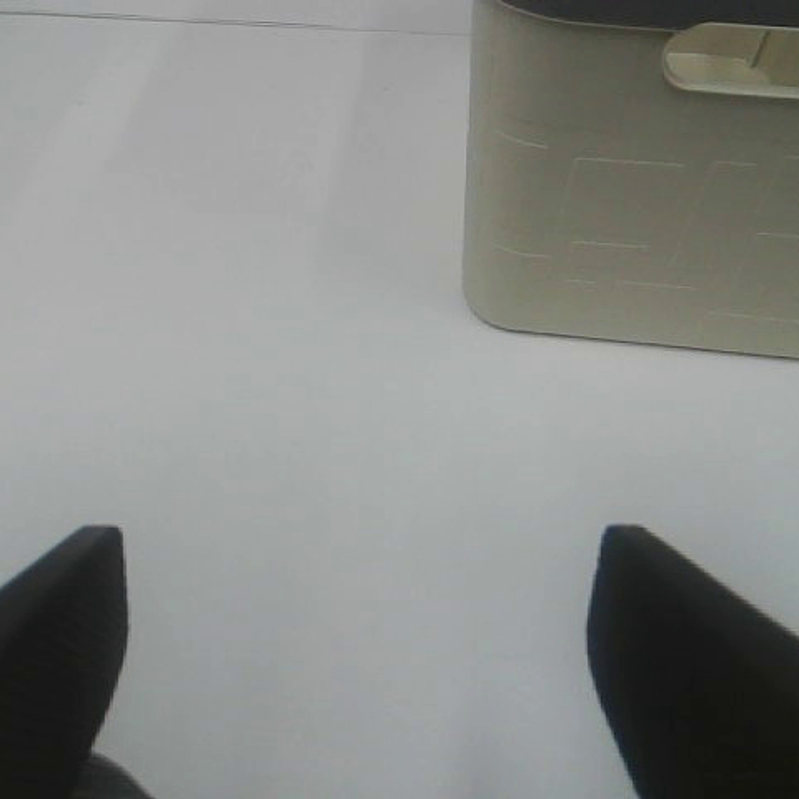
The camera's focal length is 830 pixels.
lateral correction for the beige bin seen at <666, 218>: 0.153 m to the right
TCP to the beige bin seen at <666, 218> along tool axis: 0.294 m
